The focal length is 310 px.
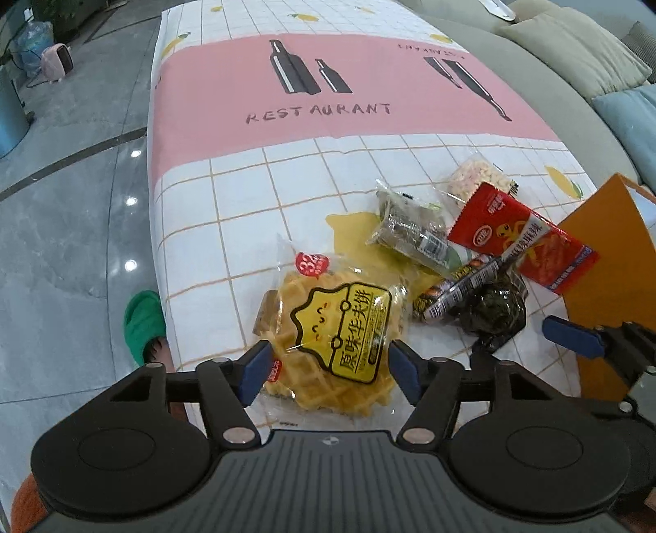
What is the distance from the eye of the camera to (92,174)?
673 millimetres

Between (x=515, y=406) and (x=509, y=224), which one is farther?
(x=509, y=224)

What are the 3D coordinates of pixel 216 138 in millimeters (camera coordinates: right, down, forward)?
(-104, -125, 248)

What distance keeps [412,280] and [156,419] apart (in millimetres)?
178

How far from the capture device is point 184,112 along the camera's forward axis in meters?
0.263

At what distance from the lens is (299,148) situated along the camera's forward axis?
0.253 m

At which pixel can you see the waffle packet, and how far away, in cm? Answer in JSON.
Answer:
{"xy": [334, 328], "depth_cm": 16.1}

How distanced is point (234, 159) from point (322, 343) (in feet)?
0.574

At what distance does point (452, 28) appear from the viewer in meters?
0.568

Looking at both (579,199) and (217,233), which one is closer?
(217,233)

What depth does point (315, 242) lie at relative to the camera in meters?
0.214

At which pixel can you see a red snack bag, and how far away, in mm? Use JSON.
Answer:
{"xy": [521, 240], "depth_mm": 209}

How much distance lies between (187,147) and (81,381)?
563 mm

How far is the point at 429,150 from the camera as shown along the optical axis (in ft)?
0.924

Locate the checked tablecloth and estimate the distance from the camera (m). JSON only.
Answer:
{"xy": [230, 205], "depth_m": 0.219}

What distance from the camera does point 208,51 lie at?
328mm

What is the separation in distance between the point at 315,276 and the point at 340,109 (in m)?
0.209

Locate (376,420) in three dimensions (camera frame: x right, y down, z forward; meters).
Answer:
(0.029, 0.088, 0.169)

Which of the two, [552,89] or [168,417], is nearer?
[168,417]

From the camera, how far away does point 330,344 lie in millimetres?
157
